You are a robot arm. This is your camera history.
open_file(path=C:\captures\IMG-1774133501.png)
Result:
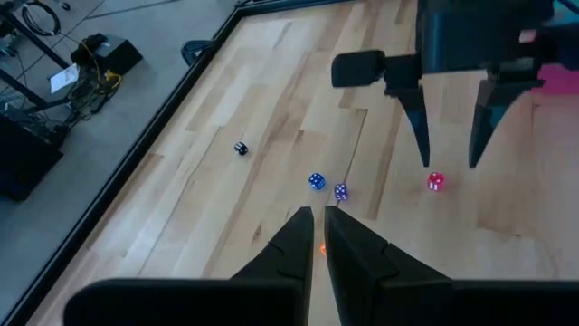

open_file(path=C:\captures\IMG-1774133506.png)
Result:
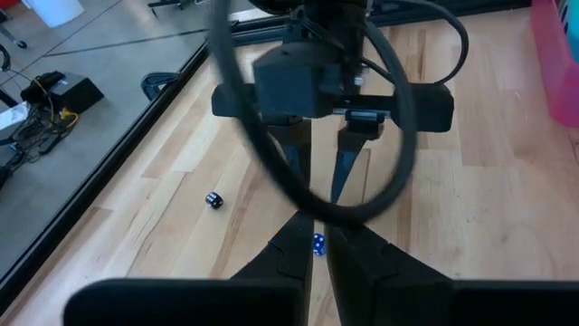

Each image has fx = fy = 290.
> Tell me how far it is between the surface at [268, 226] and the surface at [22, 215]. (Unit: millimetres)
2529 mm
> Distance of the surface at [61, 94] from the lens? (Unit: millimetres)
2649 mm
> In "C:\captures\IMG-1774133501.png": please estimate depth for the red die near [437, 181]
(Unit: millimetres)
292 mm
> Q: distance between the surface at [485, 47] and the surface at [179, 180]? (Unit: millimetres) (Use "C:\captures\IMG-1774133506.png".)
439 mm
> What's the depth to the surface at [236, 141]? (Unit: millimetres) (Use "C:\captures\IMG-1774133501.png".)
443 mm
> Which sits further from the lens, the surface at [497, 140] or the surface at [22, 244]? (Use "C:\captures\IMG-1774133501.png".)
The surface at [22, 244]
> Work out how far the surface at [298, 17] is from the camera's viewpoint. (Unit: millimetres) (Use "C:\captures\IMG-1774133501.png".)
595 mm
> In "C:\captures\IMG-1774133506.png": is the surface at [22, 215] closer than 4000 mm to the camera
Yes
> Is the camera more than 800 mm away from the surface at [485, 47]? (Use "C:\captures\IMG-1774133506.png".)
No
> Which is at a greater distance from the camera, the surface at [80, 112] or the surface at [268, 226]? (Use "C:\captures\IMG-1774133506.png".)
The surface at [80, 112]
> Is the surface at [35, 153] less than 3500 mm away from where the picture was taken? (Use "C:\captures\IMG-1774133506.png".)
Yes
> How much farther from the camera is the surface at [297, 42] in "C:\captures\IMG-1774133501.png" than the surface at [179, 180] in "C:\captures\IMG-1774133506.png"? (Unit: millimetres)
165 mm
